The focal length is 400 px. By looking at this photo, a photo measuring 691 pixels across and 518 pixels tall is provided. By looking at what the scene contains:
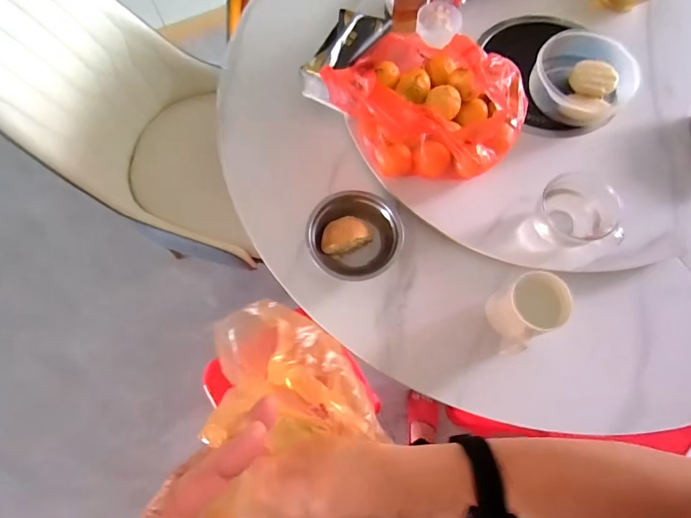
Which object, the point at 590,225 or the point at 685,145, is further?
the point at 685,145

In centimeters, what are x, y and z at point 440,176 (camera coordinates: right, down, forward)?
(15.0, -13.0, 63.1)

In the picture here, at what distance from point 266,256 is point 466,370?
35.7cm

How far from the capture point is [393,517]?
0.967 feet

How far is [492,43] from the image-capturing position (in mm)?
740

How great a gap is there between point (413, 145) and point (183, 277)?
3.629ft

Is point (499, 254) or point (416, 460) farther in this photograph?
point (499, 254)

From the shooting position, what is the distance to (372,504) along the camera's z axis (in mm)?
301

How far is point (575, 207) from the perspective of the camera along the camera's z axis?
1.996 ft

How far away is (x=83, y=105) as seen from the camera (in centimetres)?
93.0

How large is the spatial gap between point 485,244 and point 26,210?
1.722 metres

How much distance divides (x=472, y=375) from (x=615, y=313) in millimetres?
257

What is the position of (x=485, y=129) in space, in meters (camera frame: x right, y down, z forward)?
(0.214, -0.198, 0.611)

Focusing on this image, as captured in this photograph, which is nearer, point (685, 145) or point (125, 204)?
point (685, 145)

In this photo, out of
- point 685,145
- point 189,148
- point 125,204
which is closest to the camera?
point 685,145

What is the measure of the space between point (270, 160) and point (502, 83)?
0.396 meters

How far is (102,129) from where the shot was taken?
0.977 metres

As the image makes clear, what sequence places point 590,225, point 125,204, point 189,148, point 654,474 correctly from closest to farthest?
point 654,474 → point 590,225 → point 125,204 → point 189,148

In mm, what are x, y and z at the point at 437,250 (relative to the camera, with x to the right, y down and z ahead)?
(149, -15, 647)

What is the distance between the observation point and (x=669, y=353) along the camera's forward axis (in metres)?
0.613

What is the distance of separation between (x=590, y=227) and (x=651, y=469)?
413 millimetres

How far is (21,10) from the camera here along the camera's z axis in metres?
0.786

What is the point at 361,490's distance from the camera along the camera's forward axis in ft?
1.004
